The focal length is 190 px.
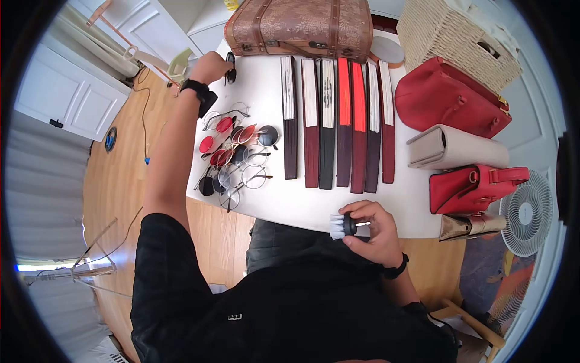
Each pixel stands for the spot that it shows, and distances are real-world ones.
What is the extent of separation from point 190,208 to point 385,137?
1.22 meters

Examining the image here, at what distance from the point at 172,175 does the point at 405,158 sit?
1.557 ft

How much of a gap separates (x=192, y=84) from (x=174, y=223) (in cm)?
27.1

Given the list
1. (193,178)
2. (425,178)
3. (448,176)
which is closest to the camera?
(448,176)

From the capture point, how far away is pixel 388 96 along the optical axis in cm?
36.4

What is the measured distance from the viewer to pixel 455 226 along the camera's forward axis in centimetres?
27.2

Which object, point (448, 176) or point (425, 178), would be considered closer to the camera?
point (448, 176)

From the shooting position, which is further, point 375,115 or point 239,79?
point 239,79

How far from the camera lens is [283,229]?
50.1cm

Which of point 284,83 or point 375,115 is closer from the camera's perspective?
point 375,115

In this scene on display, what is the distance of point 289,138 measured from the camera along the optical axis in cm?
39.6

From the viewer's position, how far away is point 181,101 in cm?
29.5

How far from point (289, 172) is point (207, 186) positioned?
200 millimetres

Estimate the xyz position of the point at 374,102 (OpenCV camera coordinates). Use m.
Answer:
(0.199, -0.178, 0.367)

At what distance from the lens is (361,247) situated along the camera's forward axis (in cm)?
28.6

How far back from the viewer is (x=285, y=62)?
0.41m

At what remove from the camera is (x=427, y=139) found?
26.0 centimetres

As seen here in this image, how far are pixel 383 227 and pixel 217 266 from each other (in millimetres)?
1155

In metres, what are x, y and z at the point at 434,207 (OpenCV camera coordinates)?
(0.326, 0.062, 0.316)

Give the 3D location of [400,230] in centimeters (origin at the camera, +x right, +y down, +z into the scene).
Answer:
(24.7, 11.1, 34.4)

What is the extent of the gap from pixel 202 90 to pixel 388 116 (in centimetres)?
40.9

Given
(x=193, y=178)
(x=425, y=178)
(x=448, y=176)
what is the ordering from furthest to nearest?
1. (x=193, y=178)
2. (x=425, y=178)
3. (x=448, y=176)

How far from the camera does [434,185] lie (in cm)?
32.2
